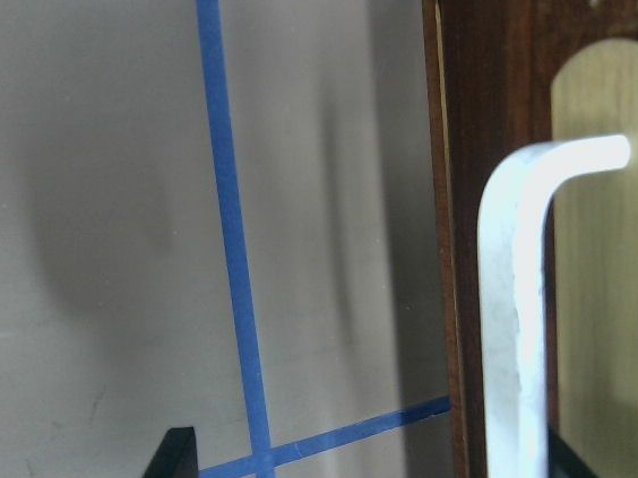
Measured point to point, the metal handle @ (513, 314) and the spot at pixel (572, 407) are 5.4 centimeters apart.
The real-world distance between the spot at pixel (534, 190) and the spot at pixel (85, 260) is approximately 18.0 centimeters.
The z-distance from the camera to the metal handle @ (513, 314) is 12.7 centimeters.
